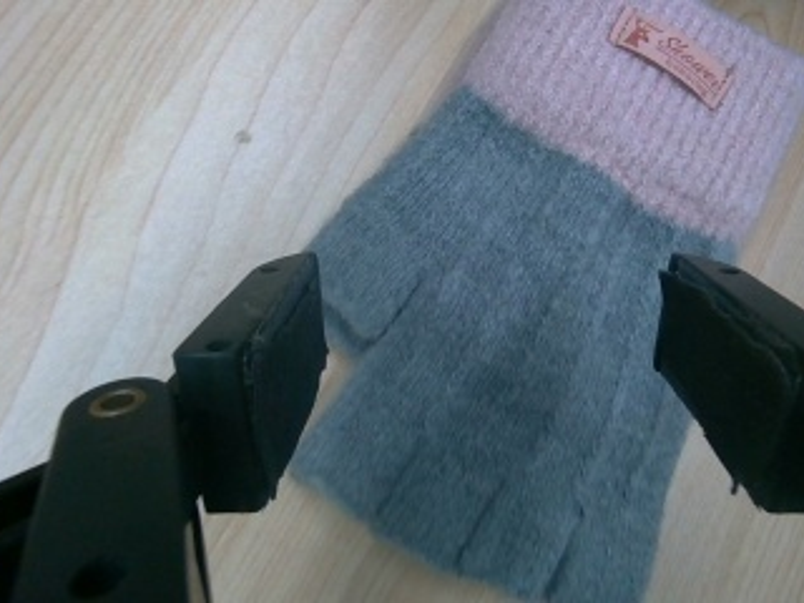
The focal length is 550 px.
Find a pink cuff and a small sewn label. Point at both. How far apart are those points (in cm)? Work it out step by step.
Pink cuff: at (579, 94), depth ≈ 14.4 cm
Small sewn label: at (641, 33), depth ≈ 13.6 cm
Gap across the image ≈ 1.9 cm
Depth gap = 14.4 - 13.6 = 0.8 cm
Distance = sqrt(gap across the image^2 + depth gap^2) = sqrt(1.9^2 + 0.8^2) = 2.1 cm
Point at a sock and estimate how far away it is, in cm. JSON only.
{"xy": [493, 443], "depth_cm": 14.2}
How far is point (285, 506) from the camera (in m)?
0.139
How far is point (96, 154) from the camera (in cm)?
14.9
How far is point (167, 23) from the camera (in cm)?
15.8
